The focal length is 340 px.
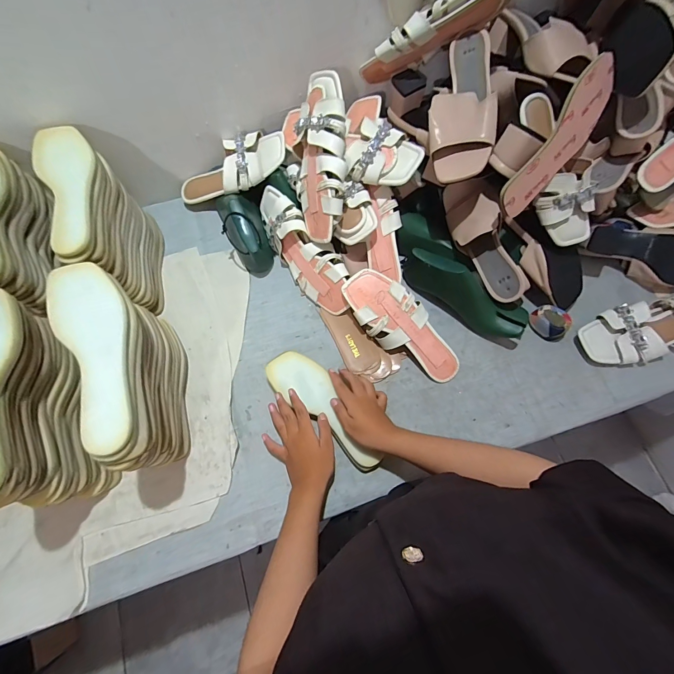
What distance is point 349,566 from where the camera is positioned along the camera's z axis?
256mm

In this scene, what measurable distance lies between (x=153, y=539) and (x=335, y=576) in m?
0.40

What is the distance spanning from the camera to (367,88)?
64.7 cm

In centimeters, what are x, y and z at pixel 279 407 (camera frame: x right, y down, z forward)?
(-9.2, 11.3, 54.4)

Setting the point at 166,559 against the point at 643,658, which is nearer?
the point at 643,658

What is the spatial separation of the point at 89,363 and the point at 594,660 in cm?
48.1

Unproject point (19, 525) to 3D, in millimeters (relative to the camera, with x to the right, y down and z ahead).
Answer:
(-475, 282, 512)

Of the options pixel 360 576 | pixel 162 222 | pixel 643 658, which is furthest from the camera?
pixel 162 222

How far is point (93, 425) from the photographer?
371 millimetres

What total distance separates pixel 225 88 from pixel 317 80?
0.16 m

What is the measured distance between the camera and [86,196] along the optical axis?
489 mm

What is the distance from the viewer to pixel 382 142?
55.5cm

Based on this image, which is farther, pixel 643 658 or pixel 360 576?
pixel 360 576

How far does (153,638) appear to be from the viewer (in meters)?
1.10

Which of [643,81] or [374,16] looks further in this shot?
[374,16]

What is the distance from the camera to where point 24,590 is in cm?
49.4

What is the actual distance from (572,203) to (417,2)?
1.261ft

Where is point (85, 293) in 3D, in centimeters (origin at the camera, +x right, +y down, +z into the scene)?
(-30.2, -5.2, 41.2)

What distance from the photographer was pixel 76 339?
1.309ft

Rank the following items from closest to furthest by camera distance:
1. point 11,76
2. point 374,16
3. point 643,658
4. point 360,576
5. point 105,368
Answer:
point 643,658 < point 360,576 < point 105,368 < point 11,76 < point 374,16

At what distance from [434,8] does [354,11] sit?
119 millimetres

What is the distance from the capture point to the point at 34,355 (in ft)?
1.46

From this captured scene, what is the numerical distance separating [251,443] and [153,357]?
20.5 cm
